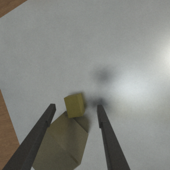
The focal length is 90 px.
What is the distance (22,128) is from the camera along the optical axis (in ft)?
0.601

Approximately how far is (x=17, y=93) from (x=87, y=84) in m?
0.143

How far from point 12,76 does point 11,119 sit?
0.090 meters

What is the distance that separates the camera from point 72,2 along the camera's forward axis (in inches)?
5.44

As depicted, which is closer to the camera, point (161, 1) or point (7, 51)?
point (161, 1)

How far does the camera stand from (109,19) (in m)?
0.130

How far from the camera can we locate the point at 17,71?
0.173m

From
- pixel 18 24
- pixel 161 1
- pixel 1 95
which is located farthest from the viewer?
pixel 1 95

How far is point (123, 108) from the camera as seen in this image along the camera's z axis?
0.449 feet

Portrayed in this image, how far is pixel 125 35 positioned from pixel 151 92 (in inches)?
3.56

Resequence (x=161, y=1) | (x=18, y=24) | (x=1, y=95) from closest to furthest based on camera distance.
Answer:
(x=161, y=1), (x=18, y=24), (x=1, y=95)

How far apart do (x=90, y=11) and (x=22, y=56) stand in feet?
0.462

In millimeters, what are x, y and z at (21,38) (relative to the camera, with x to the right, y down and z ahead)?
(-117, -86, 164)

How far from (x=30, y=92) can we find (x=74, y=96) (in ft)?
0.324

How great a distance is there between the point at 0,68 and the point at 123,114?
247 mm

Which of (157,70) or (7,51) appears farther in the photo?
(7,51)

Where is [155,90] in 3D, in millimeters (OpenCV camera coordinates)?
(100, 8, 126)

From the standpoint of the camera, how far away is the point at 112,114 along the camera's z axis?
0.141 metres

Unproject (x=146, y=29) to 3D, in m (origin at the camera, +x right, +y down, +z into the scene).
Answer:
(0.084, -0.075, 0.121)

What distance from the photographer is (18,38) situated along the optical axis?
165 mm

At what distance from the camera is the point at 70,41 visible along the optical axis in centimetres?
14.5

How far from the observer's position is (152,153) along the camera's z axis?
13.4 centimetres

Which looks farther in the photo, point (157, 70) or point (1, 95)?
point (1, 95)
